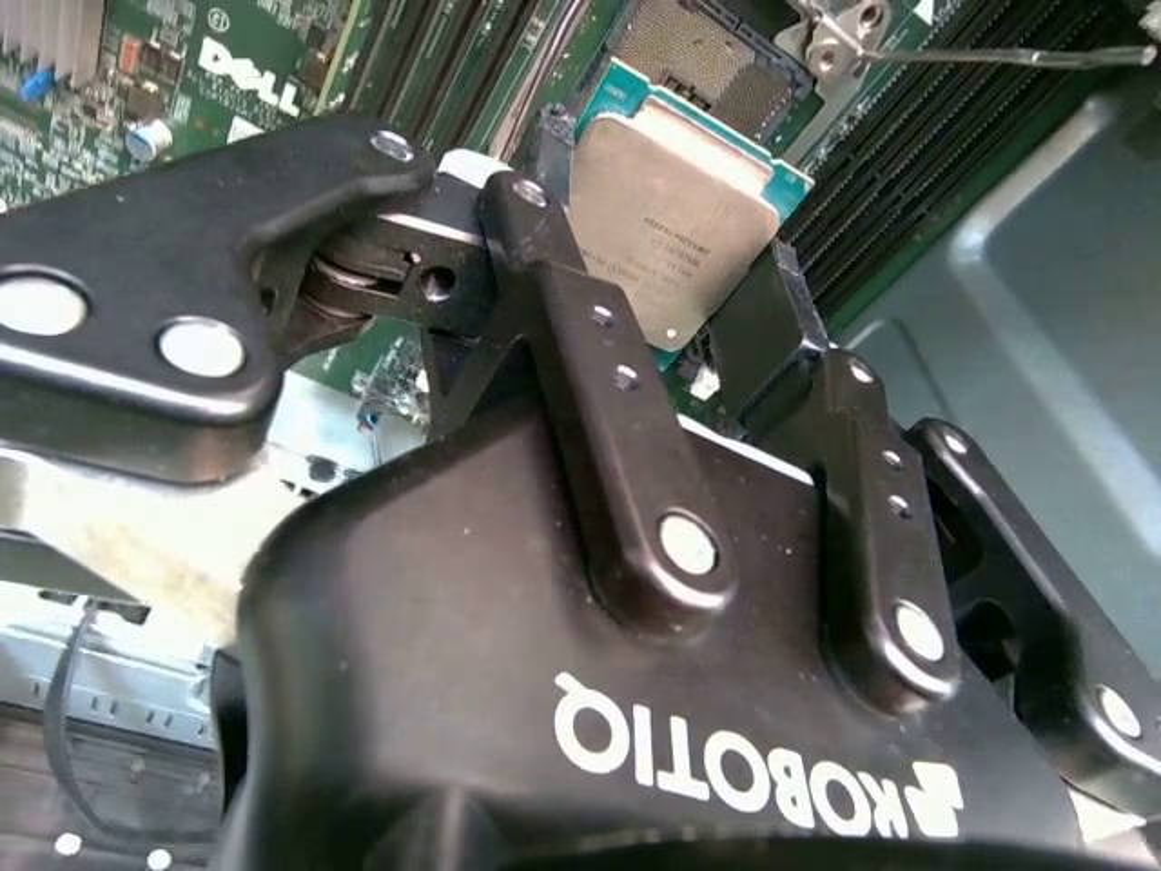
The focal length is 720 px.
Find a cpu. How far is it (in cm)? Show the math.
Position in the image: (681, 191)
Edge pixels: (570, 157), (745, 271)
Apparent size = sqrt((745 - 570)**2 + (271 - 157)**2) = 209 px
Real size ~ 4.7 cm
Depth = focal length * real size / apparent size = 720 * 4.7 / 209 = 16.2 cm
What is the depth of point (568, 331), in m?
0.09
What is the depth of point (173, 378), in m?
0.07
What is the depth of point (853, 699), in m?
0.08
